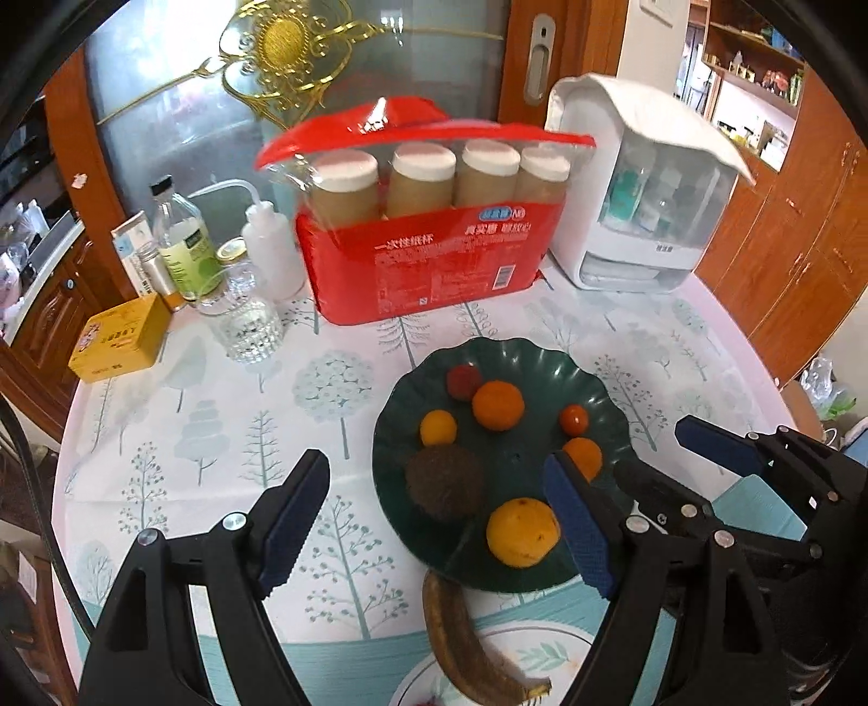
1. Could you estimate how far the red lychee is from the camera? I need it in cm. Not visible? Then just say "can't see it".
30.6 cm
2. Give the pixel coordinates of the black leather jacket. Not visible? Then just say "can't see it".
can't see it
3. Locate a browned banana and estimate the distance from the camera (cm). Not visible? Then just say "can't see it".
(472,647), 17.4 cm
